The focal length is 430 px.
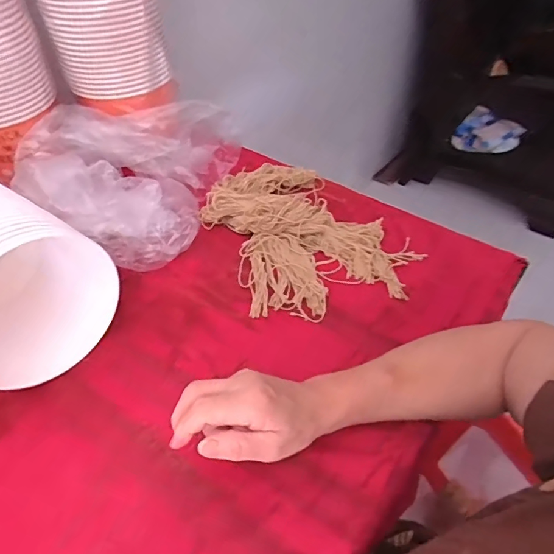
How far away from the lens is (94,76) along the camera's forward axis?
0.655 metres

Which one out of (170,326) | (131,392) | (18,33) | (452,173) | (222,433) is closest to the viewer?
(222,433)

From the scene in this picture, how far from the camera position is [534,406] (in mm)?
345

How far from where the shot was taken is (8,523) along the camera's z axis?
0.359m

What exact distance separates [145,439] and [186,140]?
16.93 inches

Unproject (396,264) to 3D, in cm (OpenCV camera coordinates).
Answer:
(15.5, -1.6, 56.5)

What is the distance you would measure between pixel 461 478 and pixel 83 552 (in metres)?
1.130

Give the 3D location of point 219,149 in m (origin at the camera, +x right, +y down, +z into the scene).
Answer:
(-0.093, -0.207, 0.705)

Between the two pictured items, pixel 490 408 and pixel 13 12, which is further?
pixel 13 12

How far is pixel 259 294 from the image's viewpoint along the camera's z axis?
54.3cm

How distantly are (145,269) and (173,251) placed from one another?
0.147ft

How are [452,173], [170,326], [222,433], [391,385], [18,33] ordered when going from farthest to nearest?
[452,173], [18,33], [170,326], [391,385], [222,433]

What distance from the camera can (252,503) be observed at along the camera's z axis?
0.365 metres

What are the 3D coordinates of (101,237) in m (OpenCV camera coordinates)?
(-0.225, -0.051, 0.557)

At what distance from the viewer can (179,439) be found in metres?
0.348

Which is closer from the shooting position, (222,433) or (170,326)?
(222,433)

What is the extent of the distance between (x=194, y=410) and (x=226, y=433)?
0.105 feet

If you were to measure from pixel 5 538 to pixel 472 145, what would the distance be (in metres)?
1.956

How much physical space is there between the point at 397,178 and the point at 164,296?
1.852 m

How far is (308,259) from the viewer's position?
0.578 metres

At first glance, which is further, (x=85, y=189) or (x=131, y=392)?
(x=85, y=189)

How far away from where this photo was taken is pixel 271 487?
372 millimetres

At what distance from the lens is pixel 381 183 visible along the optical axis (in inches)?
80.61
